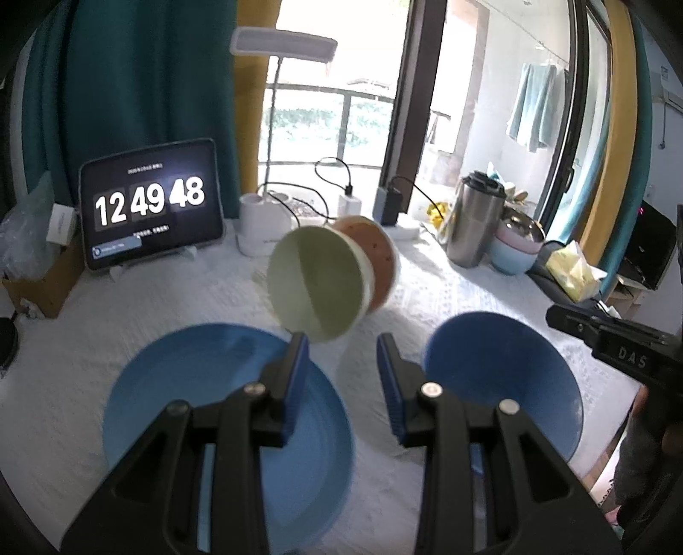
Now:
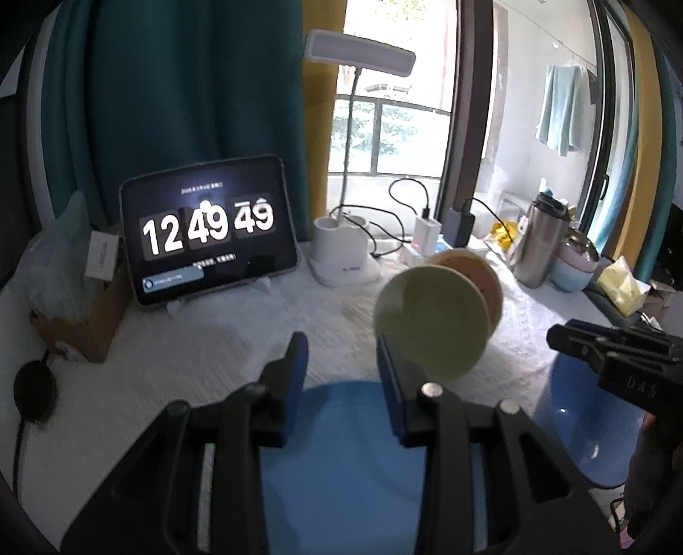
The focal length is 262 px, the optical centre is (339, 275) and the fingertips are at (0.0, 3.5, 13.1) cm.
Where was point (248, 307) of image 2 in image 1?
[174, 272]
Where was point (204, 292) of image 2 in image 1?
[141, 259]
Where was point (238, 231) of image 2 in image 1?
[172, 206]
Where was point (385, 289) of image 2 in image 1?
[276, 252]
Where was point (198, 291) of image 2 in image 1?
[137, 258]
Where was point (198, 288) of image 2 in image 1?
[137, 256]
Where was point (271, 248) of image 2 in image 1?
[200, 221]
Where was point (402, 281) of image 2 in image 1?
[291, 244]
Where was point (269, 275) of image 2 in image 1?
[196, 245]
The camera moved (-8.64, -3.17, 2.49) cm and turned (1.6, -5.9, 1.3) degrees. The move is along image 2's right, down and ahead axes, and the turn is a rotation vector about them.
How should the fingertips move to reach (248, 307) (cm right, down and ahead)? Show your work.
Match in image 1: (174, 272)
Lens distortion: too large to triangulate
Depth ≈ 32.3 cm
Right of the camera ≈ -11.8 cm
Down from the camera ≈ 4.2 cm
From the fingertips = (right, down, depth) − fingertips = (-11.8, 4.2, 32.3) − (0.0, 3.5, 13.1) = (-11.8, 0.7, 19.2) cm
Between the fingers? no
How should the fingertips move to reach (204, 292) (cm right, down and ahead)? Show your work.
Match in image 1: (141, 259)
Lens distortion: too large to triangulate
Depth ≈ 32.1 cm
Right of the camera ≈ -18.4 cm
Down from the camera ≈ 2.3 cm
From the fingertips = (right, down, depth) − fingertips = (-18.4, 2.3, 32.1) − (0.0, 3.5, 13.1) = (-18.4, -1.2, 19.0) cm
Between the fingers? no
